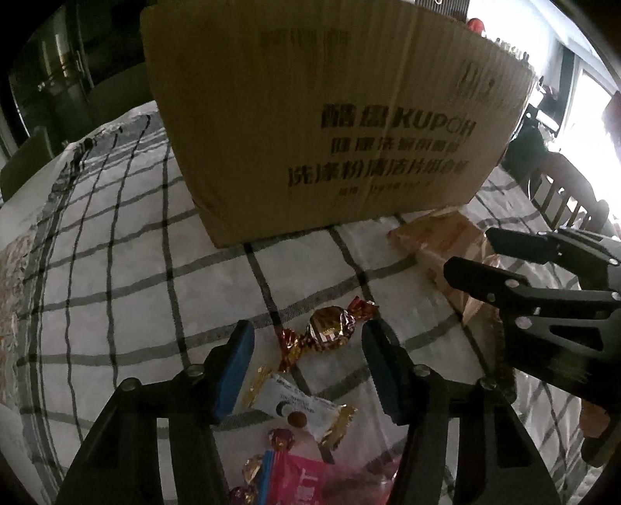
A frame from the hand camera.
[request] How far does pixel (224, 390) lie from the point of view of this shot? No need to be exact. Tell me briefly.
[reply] Close to 3 in.
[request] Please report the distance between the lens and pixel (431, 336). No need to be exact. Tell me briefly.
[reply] The camera is 5 in from pixel (431, 336).
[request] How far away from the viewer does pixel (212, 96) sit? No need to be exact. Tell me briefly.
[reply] Close to 3 in.
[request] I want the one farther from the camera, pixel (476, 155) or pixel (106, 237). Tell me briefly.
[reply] Farther: pixel (106, 237)
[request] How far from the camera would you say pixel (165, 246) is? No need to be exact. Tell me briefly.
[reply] The camera is 6 in from pixel (165, 246).
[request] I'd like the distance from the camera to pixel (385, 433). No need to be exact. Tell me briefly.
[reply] It's about 4 in away.
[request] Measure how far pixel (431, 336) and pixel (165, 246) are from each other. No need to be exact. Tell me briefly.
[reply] roughly 8 in
